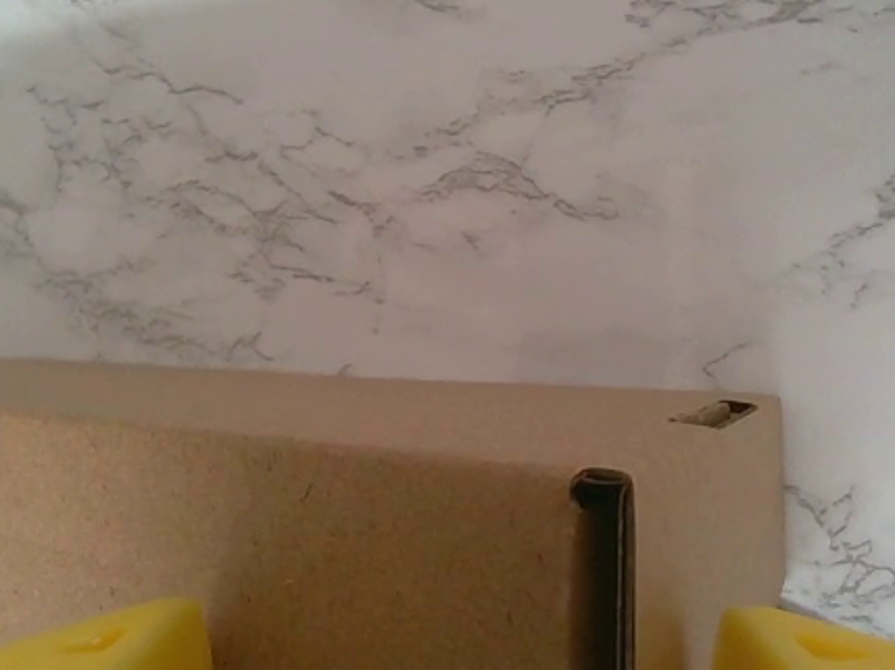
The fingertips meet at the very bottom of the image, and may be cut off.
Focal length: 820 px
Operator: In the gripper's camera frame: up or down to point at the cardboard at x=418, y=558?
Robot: up
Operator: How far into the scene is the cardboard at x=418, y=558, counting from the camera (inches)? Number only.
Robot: 3.2
